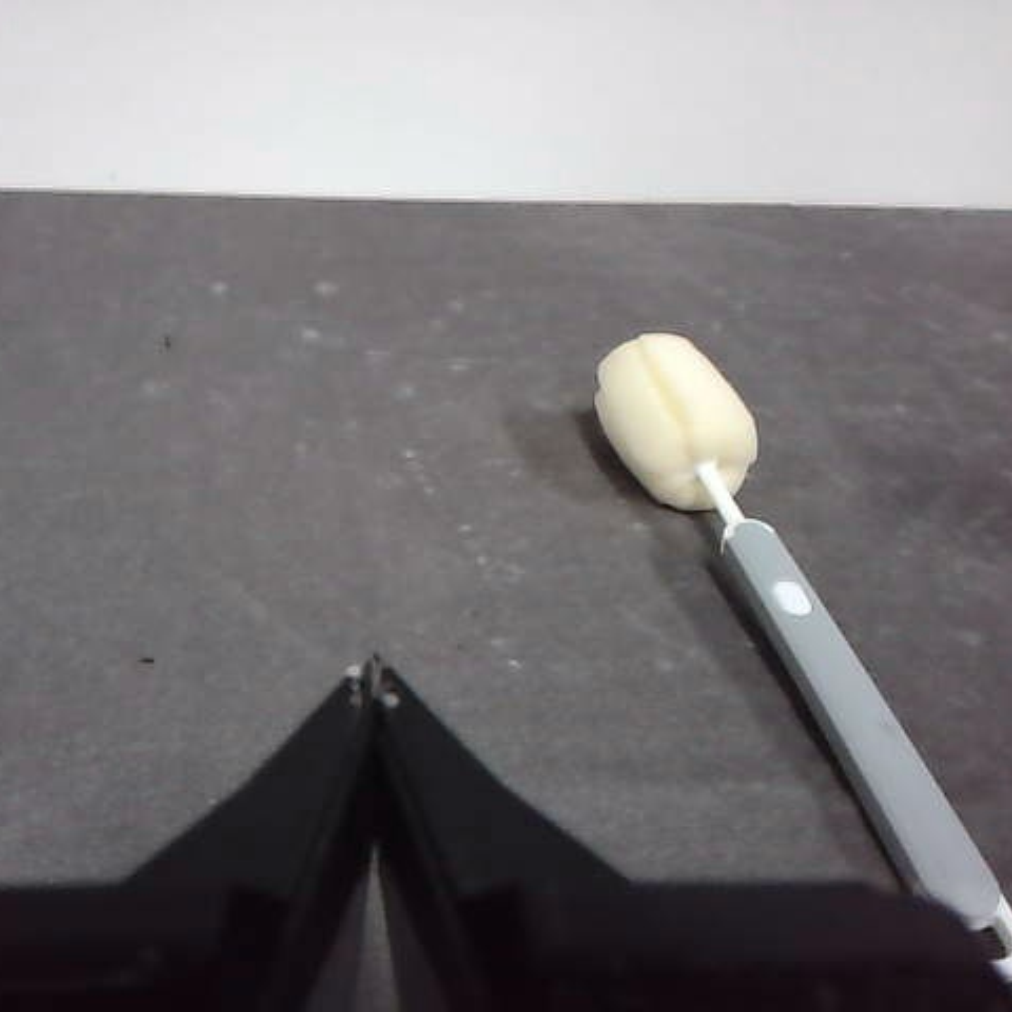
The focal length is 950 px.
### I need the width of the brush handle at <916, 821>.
That'd be about 1.9 cm.

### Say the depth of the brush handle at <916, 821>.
About 25.2 cm from the camera.

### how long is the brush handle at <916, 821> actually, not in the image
It's 14.8 cm long.

